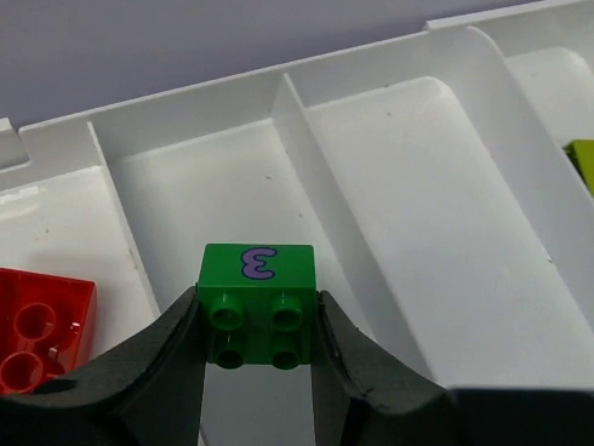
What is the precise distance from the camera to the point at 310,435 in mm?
178

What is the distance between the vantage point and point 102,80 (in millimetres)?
178

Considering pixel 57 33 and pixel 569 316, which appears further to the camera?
pixel 569 316

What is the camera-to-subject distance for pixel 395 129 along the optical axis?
0.787 feet

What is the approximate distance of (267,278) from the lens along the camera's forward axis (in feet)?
0.424

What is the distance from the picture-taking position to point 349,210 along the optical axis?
0.616 feet

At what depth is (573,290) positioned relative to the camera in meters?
0.225

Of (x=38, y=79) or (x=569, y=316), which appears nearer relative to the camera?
(x=38, y=79)

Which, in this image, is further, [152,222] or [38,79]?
[152,222]

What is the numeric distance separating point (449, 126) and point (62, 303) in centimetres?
19.8

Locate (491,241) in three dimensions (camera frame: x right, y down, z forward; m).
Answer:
(0.092, 0.009, 0.228)

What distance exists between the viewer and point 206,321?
0.423 feet

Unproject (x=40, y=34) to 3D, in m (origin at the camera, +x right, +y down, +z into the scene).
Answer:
(-0.082, -0.060, 0.149)

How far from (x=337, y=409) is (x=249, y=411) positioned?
0.108 m

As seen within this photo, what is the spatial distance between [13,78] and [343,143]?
0.139 meters

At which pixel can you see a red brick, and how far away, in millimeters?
[29,330], 153 millimeters

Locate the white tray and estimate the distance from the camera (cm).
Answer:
(293,93), 19.8 cm

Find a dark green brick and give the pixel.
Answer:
[257,304]

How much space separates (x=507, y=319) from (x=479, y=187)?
0.066 meters

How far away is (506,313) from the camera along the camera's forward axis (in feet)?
0.709
